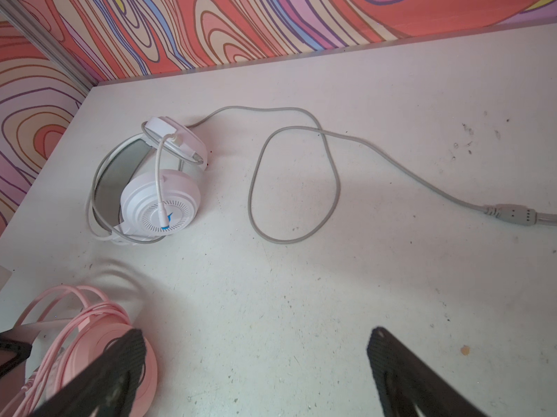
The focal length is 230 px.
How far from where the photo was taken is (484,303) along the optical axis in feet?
0.754

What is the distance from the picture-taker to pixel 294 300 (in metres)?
0.266

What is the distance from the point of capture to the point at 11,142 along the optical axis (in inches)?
19.44

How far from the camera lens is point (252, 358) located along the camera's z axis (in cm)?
25.2

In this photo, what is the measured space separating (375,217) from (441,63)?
23.5 cm

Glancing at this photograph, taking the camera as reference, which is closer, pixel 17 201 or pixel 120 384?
pixel 120 384

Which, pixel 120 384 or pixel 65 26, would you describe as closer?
pixel 120 384

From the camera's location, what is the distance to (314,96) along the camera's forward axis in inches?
14.94

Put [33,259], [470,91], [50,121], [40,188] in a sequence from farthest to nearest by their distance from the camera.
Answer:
[50,121] > [40,188] > [33,259] > [470,91]

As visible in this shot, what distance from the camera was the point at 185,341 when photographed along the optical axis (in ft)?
0.901

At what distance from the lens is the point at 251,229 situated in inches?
12.34

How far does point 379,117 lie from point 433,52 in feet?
0.408

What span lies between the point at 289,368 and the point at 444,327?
0.150 metres

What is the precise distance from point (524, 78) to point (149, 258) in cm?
52.7

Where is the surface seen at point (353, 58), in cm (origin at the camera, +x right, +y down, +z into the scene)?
(11.9, -22.7, 39.0)

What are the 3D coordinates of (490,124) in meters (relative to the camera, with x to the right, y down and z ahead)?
(0.242, -0.091, 0.294)

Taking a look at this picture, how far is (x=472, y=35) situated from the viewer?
35.1cm

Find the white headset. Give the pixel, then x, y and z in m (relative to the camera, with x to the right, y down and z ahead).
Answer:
(160, 202), at (-0.138, -0.007, 0.260)
